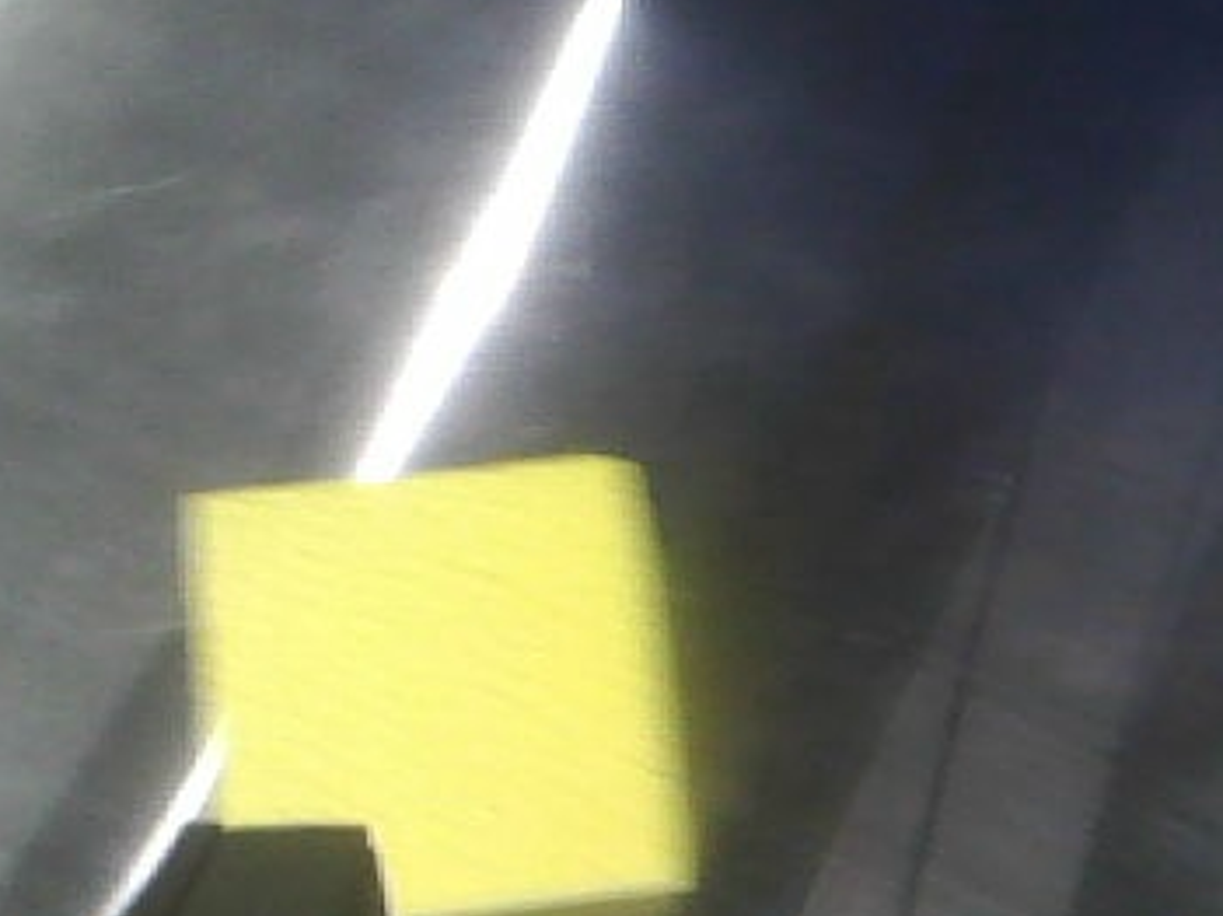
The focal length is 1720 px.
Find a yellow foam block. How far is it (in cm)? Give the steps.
Position in the image: (435, 666)
Edge pixels: (212, 718), (670, 665)
Size in pixels = sqrt((670 - 212)^2 + (718 - 665)^2) = 461 px
Actual size: about 6.1 cm
Depth = focal length * actual size / size in pixels = 1720 * 6.1 / 461 = 22.8 cm
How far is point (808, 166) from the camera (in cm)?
32.5
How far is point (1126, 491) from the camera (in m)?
0.31
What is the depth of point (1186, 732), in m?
0.30
